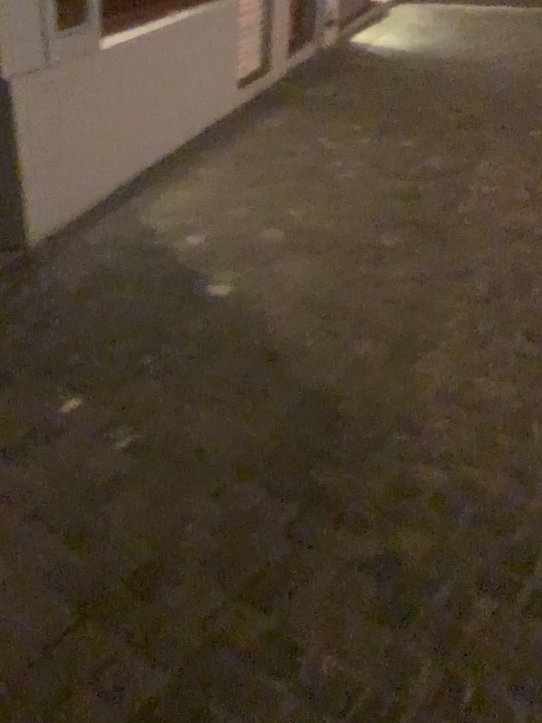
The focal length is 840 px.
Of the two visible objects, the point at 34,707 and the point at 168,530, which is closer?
the point at 34,707

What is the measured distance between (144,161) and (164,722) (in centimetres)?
313

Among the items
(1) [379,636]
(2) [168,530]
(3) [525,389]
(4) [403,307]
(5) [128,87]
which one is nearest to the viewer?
(1) [379,636]

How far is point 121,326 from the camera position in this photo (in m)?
2.72

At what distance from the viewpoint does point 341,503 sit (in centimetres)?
203

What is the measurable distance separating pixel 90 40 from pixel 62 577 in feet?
7.85

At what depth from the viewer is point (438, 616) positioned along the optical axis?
68.1 inches

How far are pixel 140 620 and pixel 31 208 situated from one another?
2037mm

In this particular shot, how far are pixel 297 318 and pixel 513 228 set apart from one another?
4.85ft

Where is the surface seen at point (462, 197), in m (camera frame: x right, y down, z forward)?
(0.94, -0.81, 4.18)

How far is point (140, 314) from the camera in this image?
2.80m

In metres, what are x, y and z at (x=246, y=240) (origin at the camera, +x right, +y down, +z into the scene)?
(-0.10, -0.50, 3.45)

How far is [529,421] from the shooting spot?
7.92ft

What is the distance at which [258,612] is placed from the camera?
1702 mm

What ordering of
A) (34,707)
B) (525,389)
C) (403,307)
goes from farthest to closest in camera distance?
(403,307), (525,389), (34,707)

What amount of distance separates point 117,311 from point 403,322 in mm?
977

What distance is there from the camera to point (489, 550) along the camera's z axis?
6.28ft

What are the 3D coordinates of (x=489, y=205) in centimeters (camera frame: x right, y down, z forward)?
(106, -76, 411)

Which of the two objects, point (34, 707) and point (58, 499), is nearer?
point (34, 707)

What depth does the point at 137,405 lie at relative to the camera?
2339 millimetres

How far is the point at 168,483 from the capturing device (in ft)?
6.73

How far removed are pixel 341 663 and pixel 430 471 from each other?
0.68m
